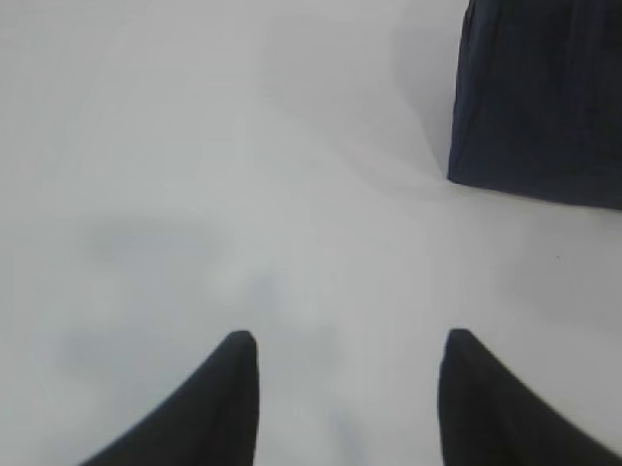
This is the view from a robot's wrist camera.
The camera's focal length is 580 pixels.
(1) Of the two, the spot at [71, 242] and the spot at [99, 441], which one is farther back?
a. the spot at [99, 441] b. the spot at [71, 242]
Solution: b
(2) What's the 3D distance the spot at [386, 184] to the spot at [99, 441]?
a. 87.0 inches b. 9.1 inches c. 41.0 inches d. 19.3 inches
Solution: b
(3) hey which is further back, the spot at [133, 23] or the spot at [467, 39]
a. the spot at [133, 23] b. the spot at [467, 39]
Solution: a
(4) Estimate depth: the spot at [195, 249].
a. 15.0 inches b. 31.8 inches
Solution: a
